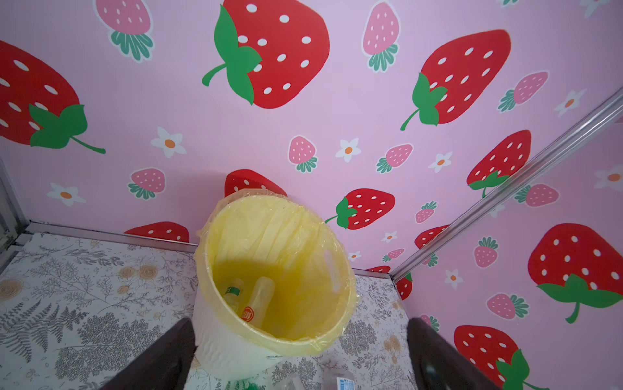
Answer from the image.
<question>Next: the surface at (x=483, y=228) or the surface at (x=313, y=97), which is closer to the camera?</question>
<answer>Should be the surface at (x=313, y=97).</answer>
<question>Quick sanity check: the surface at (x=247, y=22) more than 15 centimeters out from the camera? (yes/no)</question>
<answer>Yes.</answer>
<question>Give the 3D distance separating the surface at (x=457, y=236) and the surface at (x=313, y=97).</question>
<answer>Just about 72.5 centimeters.</answer>
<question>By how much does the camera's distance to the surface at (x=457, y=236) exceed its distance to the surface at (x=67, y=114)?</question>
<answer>41.6 centimeters, approximately.</answer>
